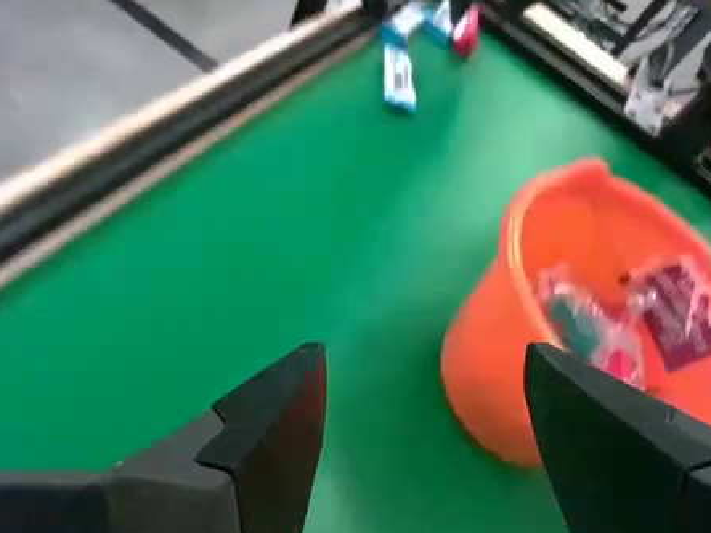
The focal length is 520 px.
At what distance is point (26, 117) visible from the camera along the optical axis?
139.5cm

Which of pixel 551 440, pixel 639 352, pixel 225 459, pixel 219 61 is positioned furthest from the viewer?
pixel 219 61

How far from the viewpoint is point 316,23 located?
1.668 ft

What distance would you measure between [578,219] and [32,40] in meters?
1.741

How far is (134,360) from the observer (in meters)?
0.291

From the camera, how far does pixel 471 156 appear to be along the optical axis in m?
0.495

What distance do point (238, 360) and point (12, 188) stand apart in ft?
0.541

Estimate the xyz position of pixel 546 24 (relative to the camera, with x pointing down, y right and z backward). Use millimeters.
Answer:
(-332, 262, -704)

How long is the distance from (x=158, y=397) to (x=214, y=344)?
43 mm

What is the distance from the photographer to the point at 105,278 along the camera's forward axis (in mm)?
312

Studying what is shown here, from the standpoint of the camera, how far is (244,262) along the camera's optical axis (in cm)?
34.9

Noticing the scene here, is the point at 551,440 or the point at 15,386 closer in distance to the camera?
the point at 551,440

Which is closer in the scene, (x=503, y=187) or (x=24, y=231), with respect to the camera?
(x=24, y=231)

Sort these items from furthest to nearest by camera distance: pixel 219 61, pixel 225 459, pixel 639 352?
1. pixel 219 61
2. pixel 639 352
3. pixel 225 459

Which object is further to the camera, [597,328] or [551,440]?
[597,328]

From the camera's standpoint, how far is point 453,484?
1.021 ft

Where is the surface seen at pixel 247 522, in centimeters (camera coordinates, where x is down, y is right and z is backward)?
(3.1, -1.3, -6.3)

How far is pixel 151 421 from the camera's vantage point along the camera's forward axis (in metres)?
0.277

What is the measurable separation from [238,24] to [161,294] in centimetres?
184.7

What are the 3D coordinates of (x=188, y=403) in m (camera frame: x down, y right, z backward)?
(0.075, -0.091, -0.288)

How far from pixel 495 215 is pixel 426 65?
0.656 feet

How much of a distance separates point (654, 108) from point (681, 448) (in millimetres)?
720

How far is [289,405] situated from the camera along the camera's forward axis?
0.077 meters
